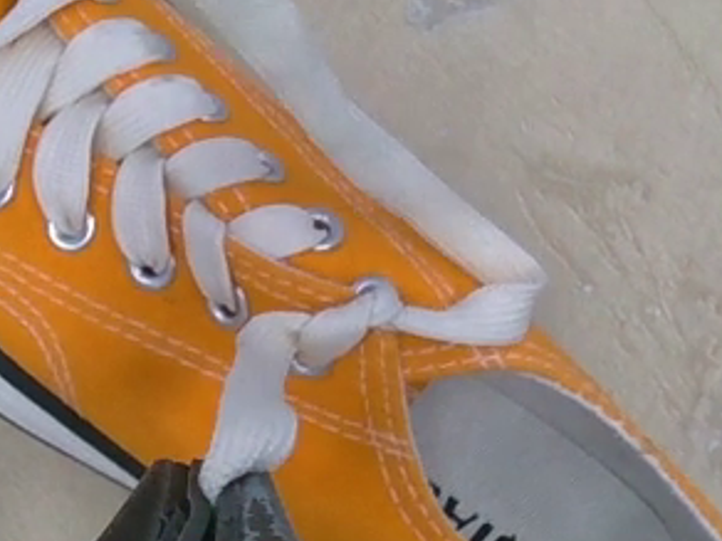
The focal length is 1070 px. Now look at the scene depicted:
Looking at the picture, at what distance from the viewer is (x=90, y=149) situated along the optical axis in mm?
189

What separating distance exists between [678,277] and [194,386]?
0.458 ft

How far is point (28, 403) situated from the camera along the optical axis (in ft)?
0.649

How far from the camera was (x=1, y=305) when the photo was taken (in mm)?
193

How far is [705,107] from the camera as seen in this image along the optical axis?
294 mm

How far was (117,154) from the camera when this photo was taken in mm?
193

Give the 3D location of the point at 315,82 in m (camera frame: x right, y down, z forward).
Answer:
(-0.012, -0.046, 0.263)

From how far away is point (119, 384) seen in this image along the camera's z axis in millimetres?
193

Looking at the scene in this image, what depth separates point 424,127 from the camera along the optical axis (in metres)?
0.268

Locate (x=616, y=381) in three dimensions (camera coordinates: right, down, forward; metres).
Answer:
(0.061, 0.027, 0.263)

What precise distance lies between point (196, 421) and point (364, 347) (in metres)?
0.037

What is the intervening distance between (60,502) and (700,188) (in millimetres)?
180

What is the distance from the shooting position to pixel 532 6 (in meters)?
0.288

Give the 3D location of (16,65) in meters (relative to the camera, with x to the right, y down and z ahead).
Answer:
(-0.064, -0.038, 0.193)

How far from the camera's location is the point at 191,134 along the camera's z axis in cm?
19.1

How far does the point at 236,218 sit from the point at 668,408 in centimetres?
13.2

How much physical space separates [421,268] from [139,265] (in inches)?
2.02
